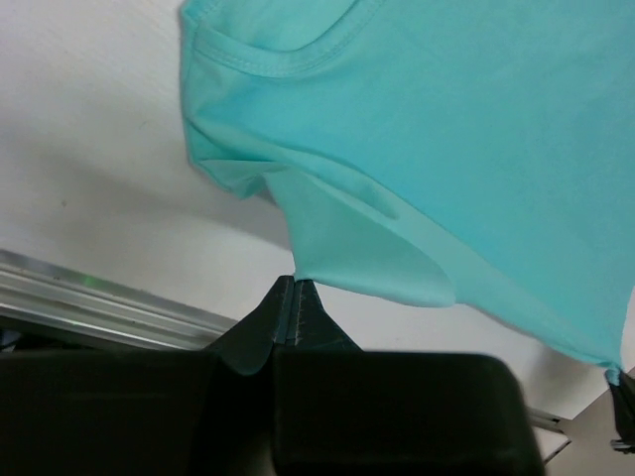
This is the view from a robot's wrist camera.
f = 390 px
how about the spot at pixel x=63, y=27, is it farther than 100 mm from the camera
(yes/no)
=> Yes.
how about the spot at pixel x=121, y=38, is it farther than 90 mm from the camera
(yes/no)
=> Yes.
what is distance of the spot at pixel x=322, y=109 to the camera
[mm] Reply in plain English.
=> I'd estimate 259 mm.
What's the 3D distance the spot at pixel x=553, y=152 to the spot at pixel x=322, y=109, in mm? Reply in plain English.
=> My estimate is 223 mm.
in the picture how much farther away the spot at pixel x=372, y=335 is than the spot at pixel x=280, y=262
[mm] Reply in plain English.
=> Estimated 88 mm.
Range to the spot at pixel x=121, y=41, in mm? Reply in plain English.
=> I'd say 206 mm.
